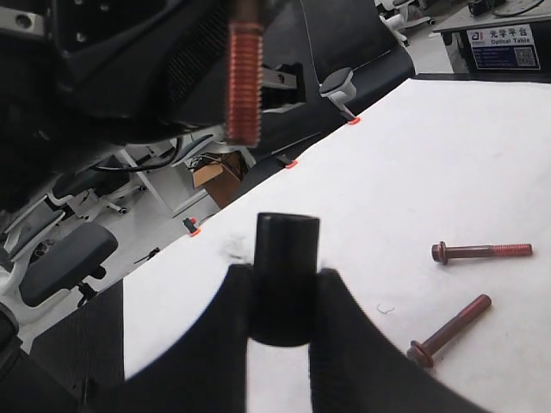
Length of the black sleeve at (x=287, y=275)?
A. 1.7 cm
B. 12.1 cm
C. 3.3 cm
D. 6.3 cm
C
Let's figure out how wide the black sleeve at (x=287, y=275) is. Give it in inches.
0.6 in
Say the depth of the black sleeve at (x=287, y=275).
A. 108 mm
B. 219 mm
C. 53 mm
A
